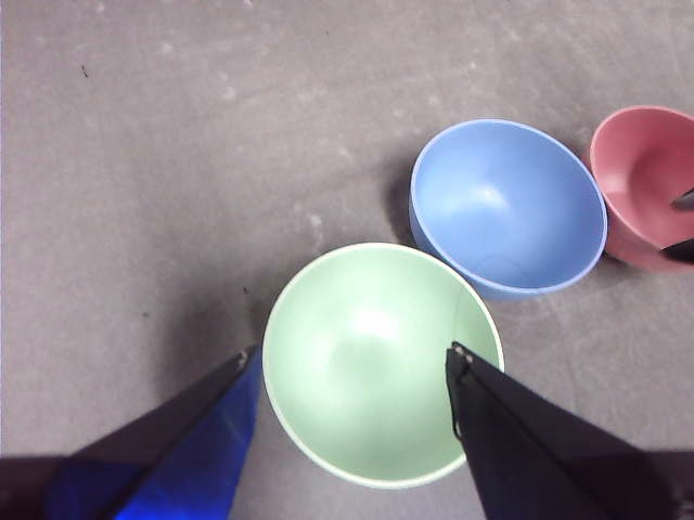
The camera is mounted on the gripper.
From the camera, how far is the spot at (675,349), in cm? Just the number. 40.9
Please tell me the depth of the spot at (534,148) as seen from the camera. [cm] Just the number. 40.4
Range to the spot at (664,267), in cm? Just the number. 38.6
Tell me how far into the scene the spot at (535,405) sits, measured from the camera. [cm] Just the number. 8.2
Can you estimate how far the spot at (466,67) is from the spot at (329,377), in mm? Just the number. 363
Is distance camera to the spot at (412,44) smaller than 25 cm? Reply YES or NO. NO
